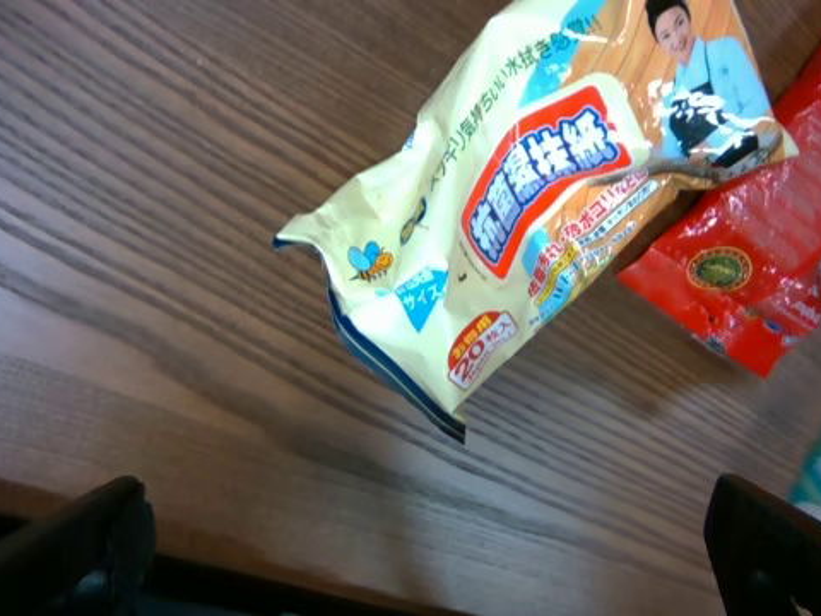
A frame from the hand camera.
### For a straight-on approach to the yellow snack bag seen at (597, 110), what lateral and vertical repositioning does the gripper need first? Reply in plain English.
0.064 metres to the right and 0.048 metres up in the gripper's own frame.

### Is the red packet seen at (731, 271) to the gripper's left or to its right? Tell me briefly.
For the red packet, it's right.

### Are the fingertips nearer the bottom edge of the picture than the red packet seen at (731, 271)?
Yes.

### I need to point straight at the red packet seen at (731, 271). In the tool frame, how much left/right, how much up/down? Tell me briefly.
Go 0.147 metres to the right and 0.030 metres down.

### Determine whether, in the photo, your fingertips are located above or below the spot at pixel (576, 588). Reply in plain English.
The fingertips appear above the spot at pixel (576, 588) in the photo.

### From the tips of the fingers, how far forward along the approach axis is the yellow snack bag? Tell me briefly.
Around 0.152 metres forward.

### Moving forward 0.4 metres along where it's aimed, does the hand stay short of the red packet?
no

